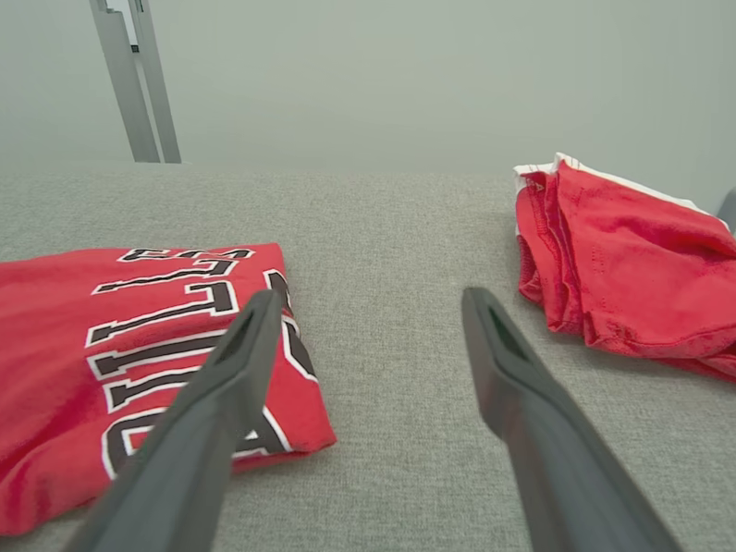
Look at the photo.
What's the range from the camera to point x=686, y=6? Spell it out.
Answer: twenty-four inches
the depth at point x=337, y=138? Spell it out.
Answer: twenty-nine inches
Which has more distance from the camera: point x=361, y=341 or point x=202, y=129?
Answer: point x=202, y=129
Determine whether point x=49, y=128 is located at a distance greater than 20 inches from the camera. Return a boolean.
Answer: true
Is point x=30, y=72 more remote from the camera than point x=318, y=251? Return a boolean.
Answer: true
